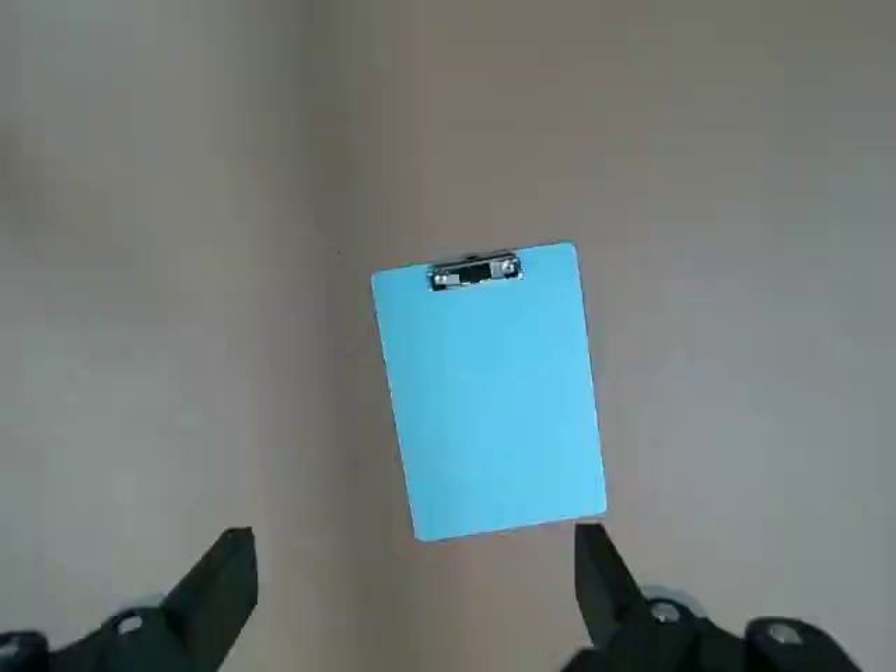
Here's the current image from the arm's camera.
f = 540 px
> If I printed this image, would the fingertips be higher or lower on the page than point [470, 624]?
Higher
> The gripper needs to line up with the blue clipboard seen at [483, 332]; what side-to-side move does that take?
Right by 4.4 centimeters
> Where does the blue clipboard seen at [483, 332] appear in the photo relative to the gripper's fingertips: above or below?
Above
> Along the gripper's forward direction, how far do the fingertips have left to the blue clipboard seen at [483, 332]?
43.9 centimeters
